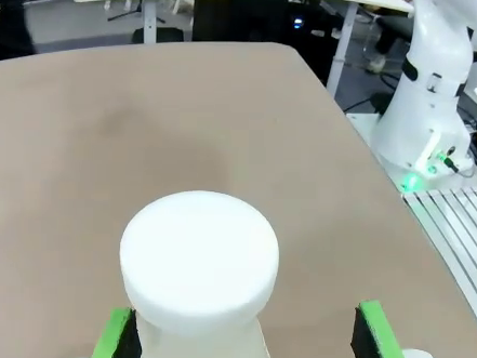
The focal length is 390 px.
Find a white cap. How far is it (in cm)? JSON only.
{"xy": [199, 257], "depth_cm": 12.0}
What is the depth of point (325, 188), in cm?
41.0
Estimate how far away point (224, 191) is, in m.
0.39
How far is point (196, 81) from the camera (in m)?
0.55
